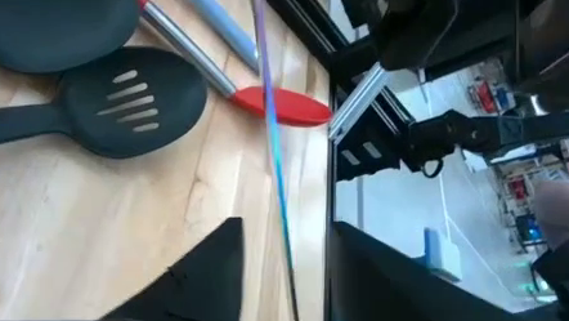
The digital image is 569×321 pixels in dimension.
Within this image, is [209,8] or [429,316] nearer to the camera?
[429,316]

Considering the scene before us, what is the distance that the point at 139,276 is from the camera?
247mm

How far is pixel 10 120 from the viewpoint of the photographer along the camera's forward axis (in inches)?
7.92

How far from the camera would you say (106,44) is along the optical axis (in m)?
0.245

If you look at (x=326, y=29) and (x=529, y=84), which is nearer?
(x=529, y=84)

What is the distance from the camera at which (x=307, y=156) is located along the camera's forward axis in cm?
46.5

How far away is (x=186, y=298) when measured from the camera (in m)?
0.063

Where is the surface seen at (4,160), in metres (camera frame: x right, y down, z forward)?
(-0.143, 0.000, 0.200)

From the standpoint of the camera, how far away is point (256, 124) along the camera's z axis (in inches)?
15.83

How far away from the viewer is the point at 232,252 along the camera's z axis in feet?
0.277

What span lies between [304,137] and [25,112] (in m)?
0.308

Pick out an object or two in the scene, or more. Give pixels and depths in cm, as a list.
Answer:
- black slotted spoon (124, 110): 25.7 cm

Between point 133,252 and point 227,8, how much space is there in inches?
10.78

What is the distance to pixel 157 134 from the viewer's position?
0.878 ft

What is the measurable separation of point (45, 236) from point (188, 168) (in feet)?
0.395

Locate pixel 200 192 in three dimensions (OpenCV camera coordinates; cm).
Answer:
(-6.5, 2.4, 31.2)

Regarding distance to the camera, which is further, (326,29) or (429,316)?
(326,29)

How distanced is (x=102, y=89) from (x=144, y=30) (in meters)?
0.085
